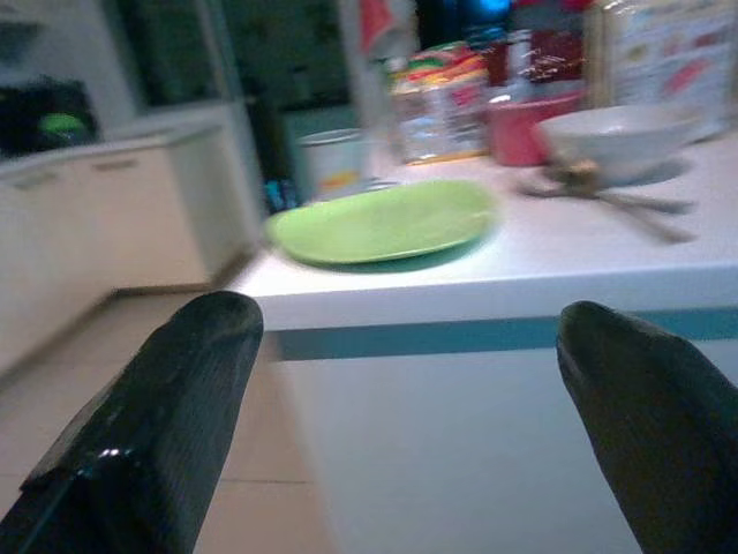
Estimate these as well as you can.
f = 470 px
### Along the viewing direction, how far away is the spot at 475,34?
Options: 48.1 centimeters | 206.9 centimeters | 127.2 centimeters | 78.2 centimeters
78.2 centimeters

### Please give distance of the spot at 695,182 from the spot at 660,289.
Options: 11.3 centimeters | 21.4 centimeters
21.4 centimeters

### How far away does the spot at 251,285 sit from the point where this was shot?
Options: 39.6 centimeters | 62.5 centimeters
39.6 centimeters

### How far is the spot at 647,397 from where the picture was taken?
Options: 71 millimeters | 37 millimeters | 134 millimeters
71 millimeters

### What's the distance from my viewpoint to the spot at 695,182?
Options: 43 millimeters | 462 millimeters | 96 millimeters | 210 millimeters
462 millimeters

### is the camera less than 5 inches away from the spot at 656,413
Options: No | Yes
Yes

